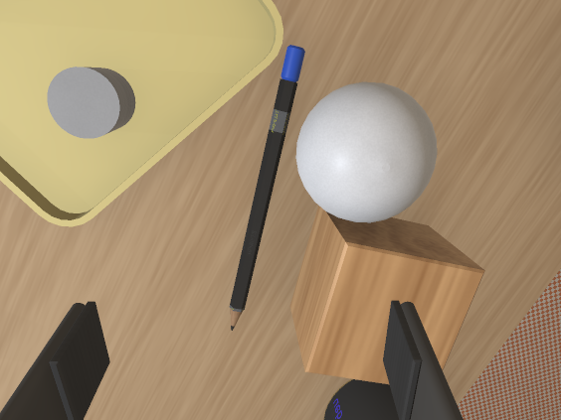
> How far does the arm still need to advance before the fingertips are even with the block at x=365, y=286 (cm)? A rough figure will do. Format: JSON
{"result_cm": 5}
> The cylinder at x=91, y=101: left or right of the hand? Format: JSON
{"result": "left"}
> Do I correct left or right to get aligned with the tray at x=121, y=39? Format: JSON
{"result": "left"}
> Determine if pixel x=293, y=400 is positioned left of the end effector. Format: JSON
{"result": false}
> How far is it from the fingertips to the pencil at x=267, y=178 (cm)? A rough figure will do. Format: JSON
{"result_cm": 10}
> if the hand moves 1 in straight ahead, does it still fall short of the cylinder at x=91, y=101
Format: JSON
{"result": true}
